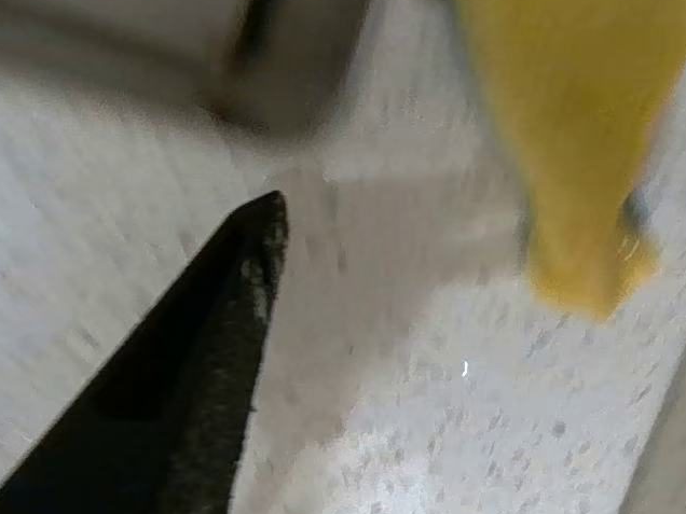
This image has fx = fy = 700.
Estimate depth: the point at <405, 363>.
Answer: That's 15.8 cm.
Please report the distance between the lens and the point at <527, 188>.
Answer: Its depth is about 15.6 cm.
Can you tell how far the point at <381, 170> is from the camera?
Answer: 15.0 cm from the camera.
